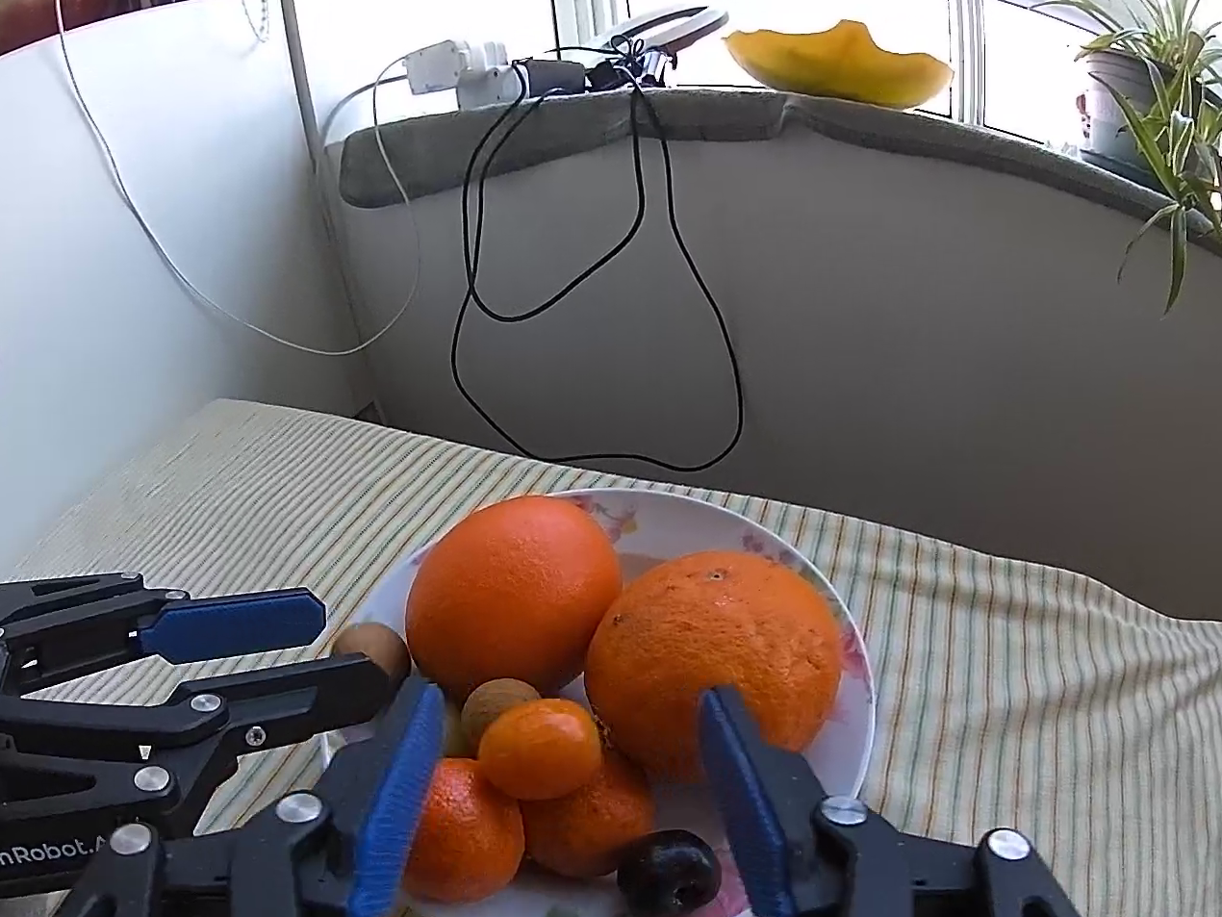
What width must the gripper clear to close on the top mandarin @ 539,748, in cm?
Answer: 3.0
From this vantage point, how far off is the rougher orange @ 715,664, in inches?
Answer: 5.3
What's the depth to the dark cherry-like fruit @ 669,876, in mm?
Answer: 122
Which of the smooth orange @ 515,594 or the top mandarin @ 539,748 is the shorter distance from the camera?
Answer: top mandarin
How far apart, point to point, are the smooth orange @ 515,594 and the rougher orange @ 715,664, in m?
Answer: 0.063
